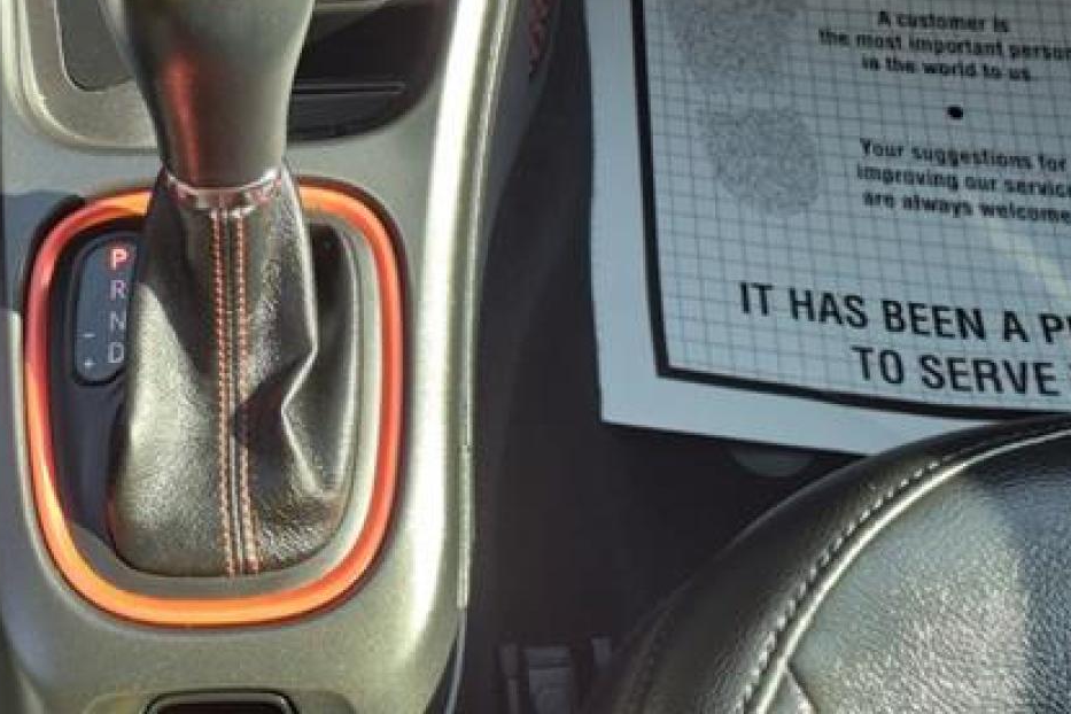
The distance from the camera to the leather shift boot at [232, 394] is 30.9 inches.
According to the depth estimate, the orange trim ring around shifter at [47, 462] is 31.7 inches from the camera.
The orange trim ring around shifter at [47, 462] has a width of 4.1 inches.
